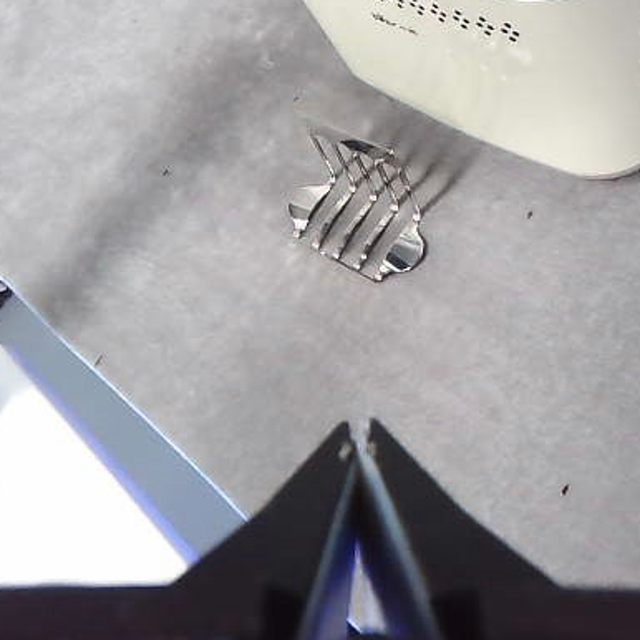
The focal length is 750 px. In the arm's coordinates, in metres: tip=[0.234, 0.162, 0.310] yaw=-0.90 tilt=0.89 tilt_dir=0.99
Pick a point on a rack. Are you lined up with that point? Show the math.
Rack: at (358, 203)
Spot straight below the gripper: (566, 606)
Gap right in the picture: about -0.109 m
Gap up in the picture: about 0.254 m
Picture right, in the arm's axes = (cos(yaw), sin(yaw)) = (cos(-0.90), sin(-0.90)) = (0.622, -0.783)
Picture up, in the arm's axes = (-sin(yaw), cos(yaw)) = (0.783, 0.622)
Move = gap right * picture right + gap up * picture up = -0.109 * (0.622, -0.783) + 0.254 * (0.783, 0.622) = (0.131, 0.243) m
New position = tip + move = (0.234, 0.162) + (0.131, 0.243) = (0.365, 0.405) m
Distance to move = sqrt(0.131^2 + 0.243^2) = 0.276 m
Lined up (within 0.02 m)? 0.276 >= 0.02, so no
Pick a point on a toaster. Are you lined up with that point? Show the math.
Toaster: at (513, 17)
Spot straight below the gripper: (566, 606)
Gap right in the picture: about 0.020 m, after correcting for the viewing angle (in raw pixels, the point is left of the landing spot)
Gap up in the picture: about 0.220 m
Picture right, in the arm's axes = (cos(yaw), sin(yaw)) = (cos(-0.90), sin(-0.90)) = (0.622, -0.783)
Picture up, in the arm's axes = (-sin(yaw), cos(yaw)) = (0.783, 0.622)
Move = gap right * picture right + gap up * picture up = 0.020 * (0.622, -0.783) + 0.220 * (0.783, 0.622) = (0.185, 0.121) m
New position = tip + move = (0.234, 0.162) + (0.185, 0.121) = (0.419, 0.283) m
Distance to move = sqrt(0.185^2 + 0.121^2) = 0.221 m
Lined up (within 0.02 m)? 0.221 >= 0.02, so no
